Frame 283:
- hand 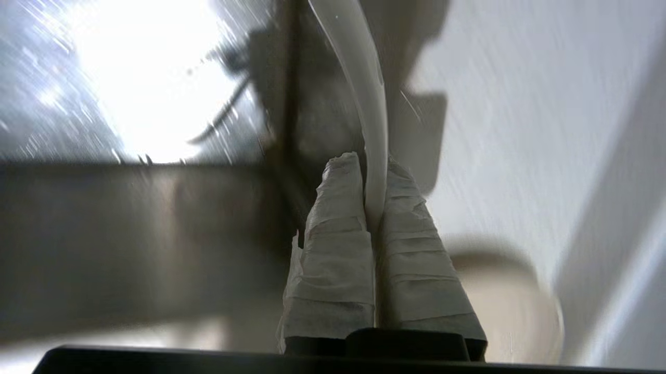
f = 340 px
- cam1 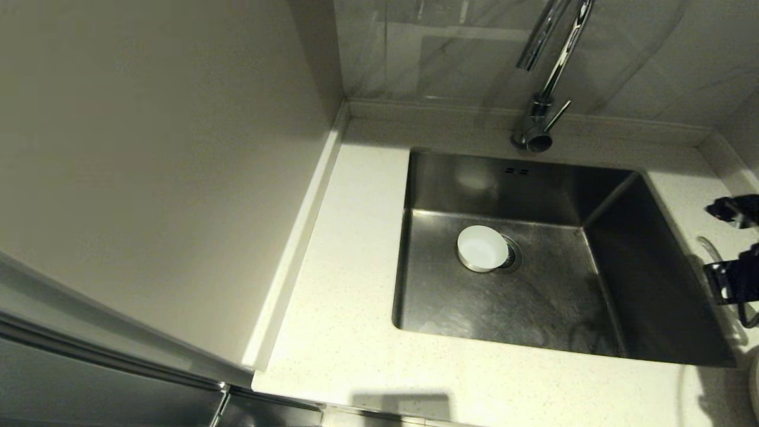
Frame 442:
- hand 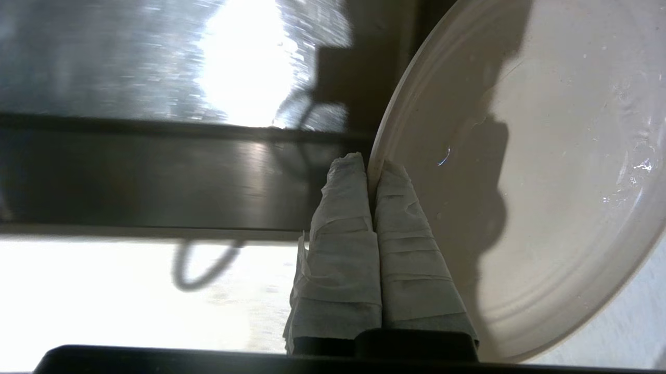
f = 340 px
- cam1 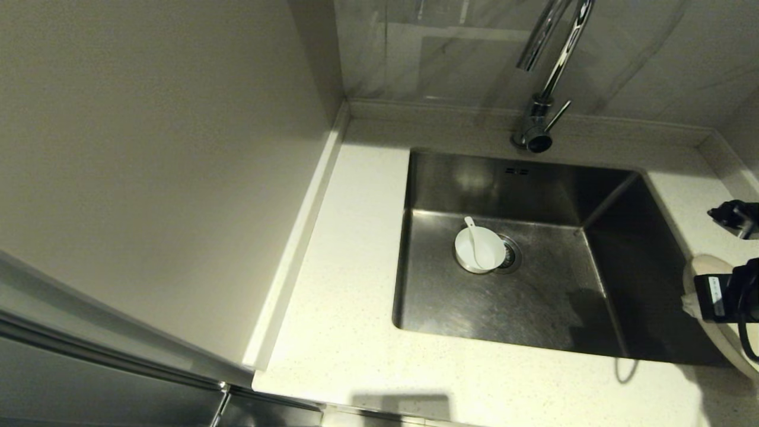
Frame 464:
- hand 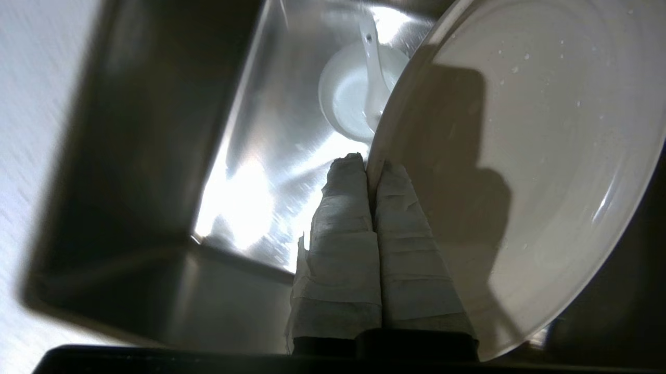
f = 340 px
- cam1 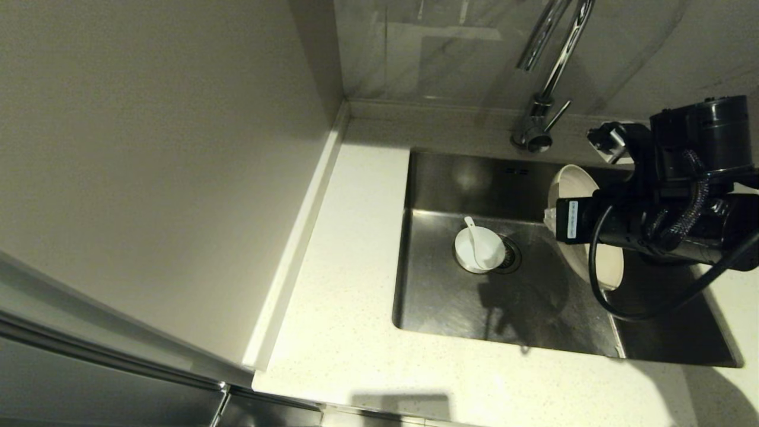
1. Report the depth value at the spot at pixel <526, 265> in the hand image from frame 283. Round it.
Roughly 24 centimetres.
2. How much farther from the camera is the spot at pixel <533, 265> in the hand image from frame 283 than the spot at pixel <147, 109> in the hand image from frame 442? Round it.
4 centimetres.
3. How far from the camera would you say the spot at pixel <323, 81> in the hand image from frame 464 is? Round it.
Roughly 43 centimetres.
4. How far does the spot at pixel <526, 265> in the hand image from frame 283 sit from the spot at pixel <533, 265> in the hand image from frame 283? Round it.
Roughly 2 centimetres.
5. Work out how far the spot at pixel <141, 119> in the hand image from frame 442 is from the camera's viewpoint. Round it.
Roughly 22 centimetres.
